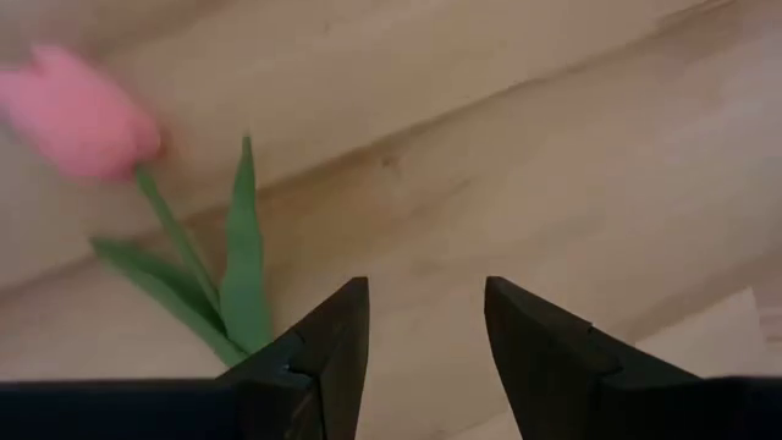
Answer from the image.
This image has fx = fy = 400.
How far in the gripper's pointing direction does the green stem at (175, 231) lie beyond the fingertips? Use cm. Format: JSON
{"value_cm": 5.3}
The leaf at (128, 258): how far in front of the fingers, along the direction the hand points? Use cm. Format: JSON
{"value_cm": 4.6}
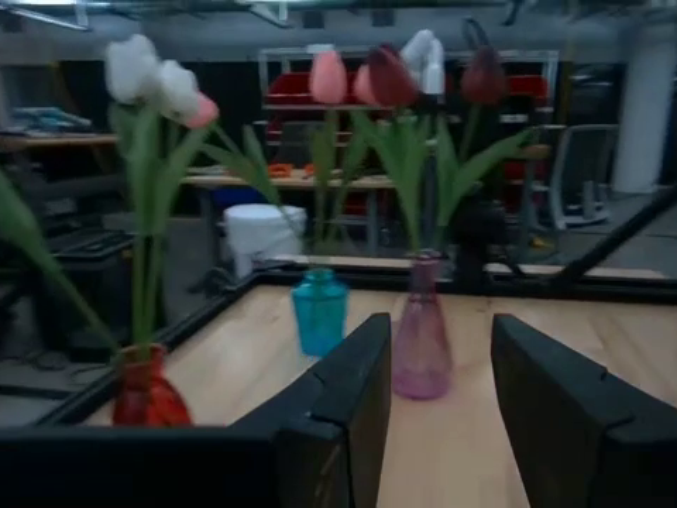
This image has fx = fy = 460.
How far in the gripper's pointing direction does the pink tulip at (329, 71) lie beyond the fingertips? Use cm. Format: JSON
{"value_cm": 34.9}
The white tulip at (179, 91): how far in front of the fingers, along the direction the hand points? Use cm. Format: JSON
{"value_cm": 28.9}
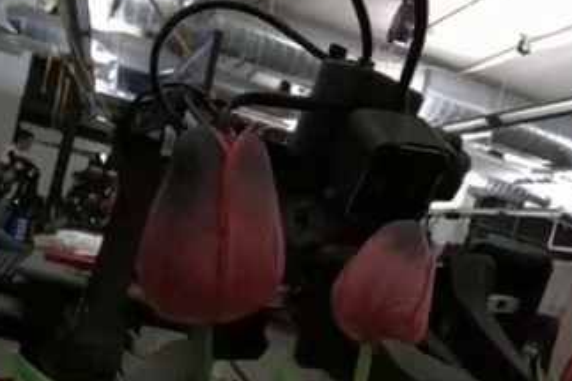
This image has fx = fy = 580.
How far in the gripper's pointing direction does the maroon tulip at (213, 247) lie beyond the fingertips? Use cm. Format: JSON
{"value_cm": 2.1}
